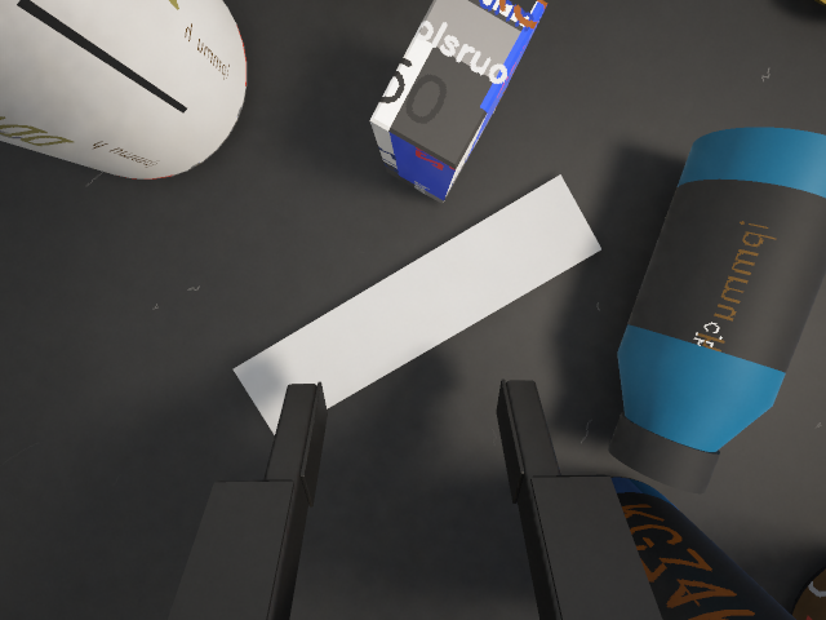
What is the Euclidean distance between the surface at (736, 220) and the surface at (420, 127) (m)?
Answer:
0.092 m
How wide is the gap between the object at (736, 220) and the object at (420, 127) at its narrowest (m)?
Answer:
0.062 m
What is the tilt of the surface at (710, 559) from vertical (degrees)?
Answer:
0 deg
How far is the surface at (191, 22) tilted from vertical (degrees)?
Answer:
0 deg
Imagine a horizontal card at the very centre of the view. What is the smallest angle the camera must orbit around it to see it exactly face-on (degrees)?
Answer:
5 deg
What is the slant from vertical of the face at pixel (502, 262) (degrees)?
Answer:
90 deg
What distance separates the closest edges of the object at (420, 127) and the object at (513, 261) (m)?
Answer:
0.012 m
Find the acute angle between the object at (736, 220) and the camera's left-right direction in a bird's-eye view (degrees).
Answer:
73 deg
